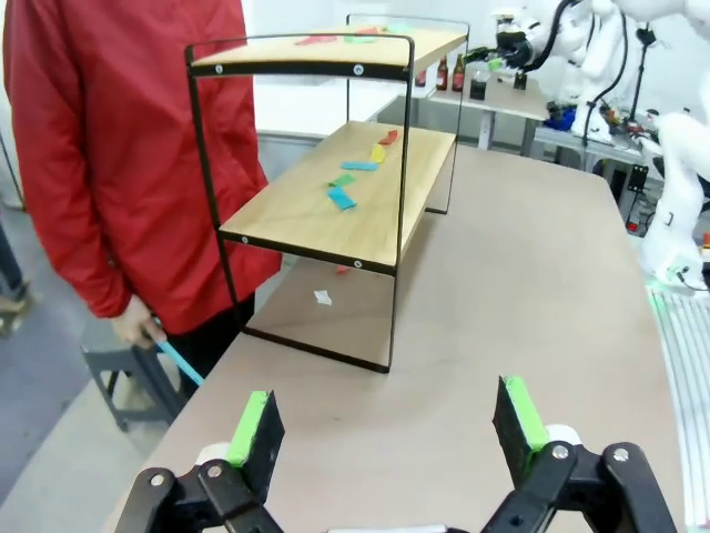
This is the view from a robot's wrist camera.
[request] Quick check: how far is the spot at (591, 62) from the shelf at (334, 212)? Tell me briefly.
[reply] They're about 178.8 centimetres apart.
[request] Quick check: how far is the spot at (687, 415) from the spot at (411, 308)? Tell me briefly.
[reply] They're about 56.6 centimetres apart.
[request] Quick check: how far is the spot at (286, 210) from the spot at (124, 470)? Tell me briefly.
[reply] They're about 129.3 centimetres apart.
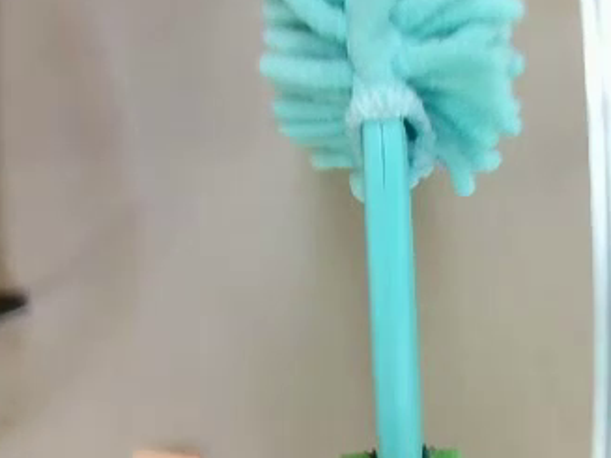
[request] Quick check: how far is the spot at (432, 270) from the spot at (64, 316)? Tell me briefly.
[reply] They're about 25.1 centimetres apart.
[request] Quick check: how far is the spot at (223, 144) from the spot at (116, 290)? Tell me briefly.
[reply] They're about 12.0 centimetres apart.
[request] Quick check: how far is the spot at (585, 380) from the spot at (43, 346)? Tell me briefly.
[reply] They're about 38.1 centimetres apart.
